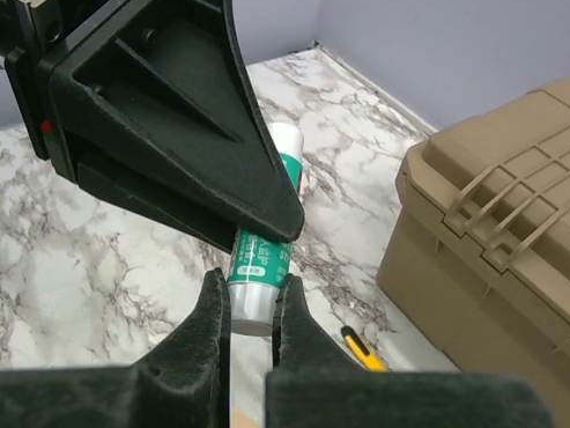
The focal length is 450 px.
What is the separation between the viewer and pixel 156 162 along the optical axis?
13.5 cm

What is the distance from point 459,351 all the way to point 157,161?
0.40 meters

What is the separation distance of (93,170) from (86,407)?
0.13m

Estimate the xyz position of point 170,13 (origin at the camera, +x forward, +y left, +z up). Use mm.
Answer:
(158, 40, 70)

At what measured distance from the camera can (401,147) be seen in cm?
69.5

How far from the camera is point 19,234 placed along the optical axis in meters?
0.51

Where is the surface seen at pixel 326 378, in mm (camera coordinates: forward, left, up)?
(33, -3, -12)

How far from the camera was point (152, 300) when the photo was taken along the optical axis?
47.1 centimetres

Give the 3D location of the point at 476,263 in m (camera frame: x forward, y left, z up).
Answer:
(0.344, -0.146, -0.038)

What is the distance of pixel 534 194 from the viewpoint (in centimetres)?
31.9

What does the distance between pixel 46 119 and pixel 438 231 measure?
301 mm

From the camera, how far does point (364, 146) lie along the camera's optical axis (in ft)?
2.25

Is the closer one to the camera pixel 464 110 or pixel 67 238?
pixel 67 238

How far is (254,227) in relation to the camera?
14.1 cm

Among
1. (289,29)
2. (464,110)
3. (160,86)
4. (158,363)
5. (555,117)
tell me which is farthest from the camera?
(289,29)

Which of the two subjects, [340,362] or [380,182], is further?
[380,182]

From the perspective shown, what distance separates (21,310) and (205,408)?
46.3 cm

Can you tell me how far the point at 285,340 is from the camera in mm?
91

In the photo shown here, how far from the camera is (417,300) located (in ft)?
1.50

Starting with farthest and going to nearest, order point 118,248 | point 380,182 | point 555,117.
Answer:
point 380,182, point 118,248, point 555,117

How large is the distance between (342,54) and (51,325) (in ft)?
2.25

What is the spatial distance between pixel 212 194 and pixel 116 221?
435mm

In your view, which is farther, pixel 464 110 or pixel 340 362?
pixel 464 110
